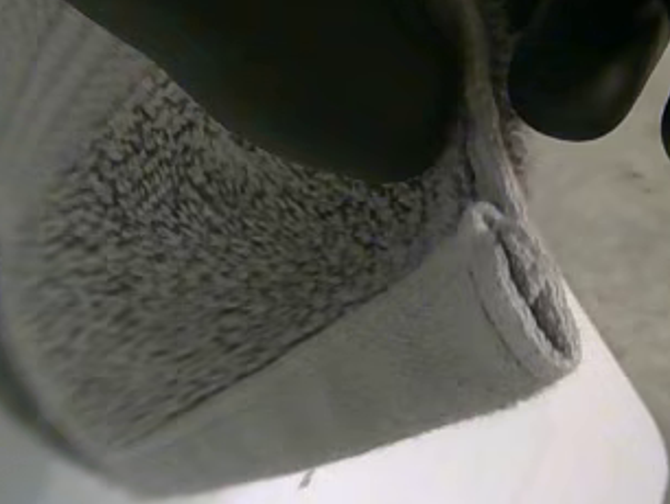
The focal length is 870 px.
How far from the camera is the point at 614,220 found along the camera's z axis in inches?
29.27

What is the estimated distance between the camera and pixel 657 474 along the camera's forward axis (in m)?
0.73

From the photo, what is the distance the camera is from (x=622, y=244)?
747 millimetres

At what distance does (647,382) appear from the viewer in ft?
2.55

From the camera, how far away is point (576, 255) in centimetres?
77.1
